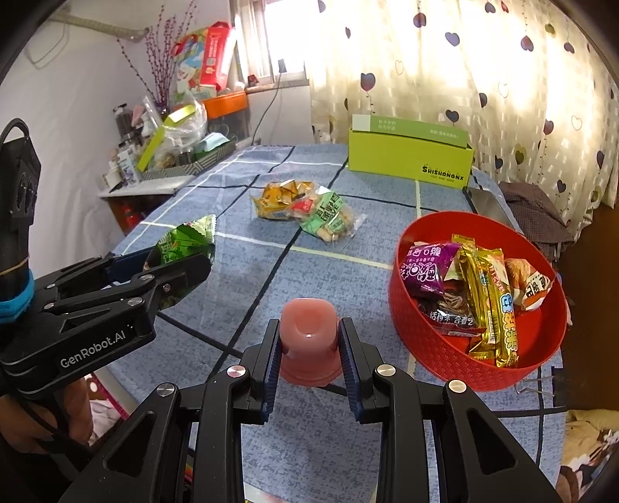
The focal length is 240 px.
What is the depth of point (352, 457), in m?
0.132
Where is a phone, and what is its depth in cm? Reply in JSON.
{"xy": [489, 204], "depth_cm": 35.0}
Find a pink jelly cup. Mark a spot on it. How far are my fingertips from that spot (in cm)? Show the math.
Where the fingertips would meet: at (310, 328), depth ≈ 12.9 cm
Pink jelly cup: at (309, 341), depth ≈ 9.7 cm
Forward = object depth - fingertip depth = 9.7 - 12.9 = -3.2 cm
Right of the fingertips ≈ -0.1 cm
Down from the fingertips ≈ -0.4 cm
Total distance = √(forward² + right² + down²) = √((-3.2)² + (-0.1)² + (-0.4)²) = 3.2 cm
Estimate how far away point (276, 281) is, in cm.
27.4
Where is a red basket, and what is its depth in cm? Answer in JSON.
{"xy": [434, 344], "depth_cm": 15.4}
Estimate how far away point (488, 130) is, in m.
0.523
